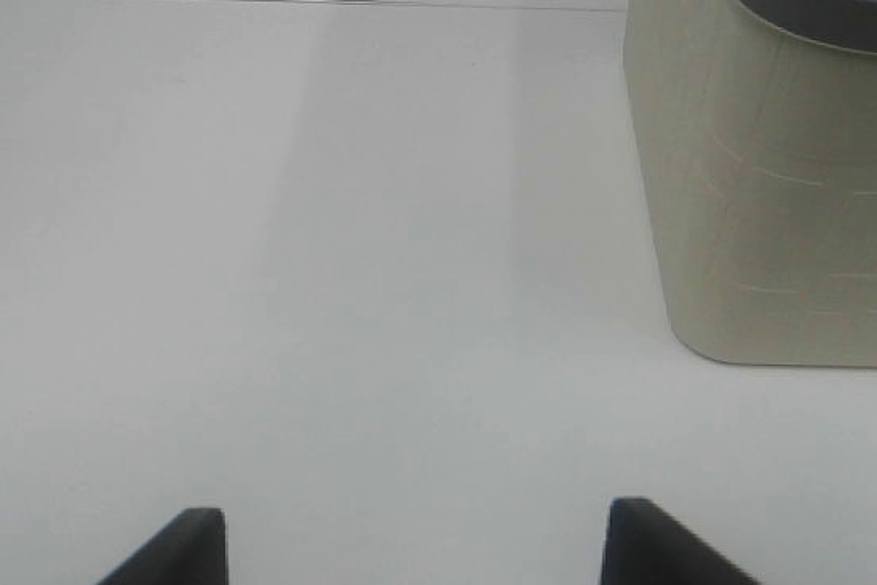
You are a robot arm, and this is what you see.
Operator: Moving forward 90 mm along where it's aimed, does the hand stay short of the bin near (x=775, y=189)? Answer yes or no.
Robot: Yes
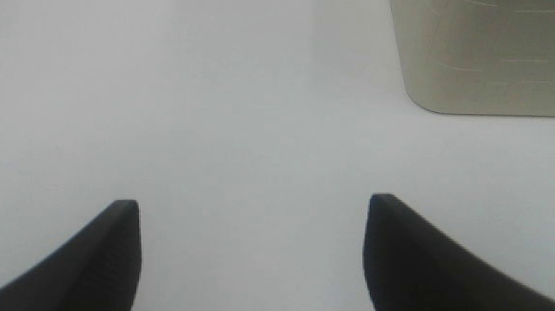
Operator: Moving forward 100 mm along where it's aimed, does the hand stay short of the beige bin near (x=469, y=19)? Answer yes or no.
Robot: Yes
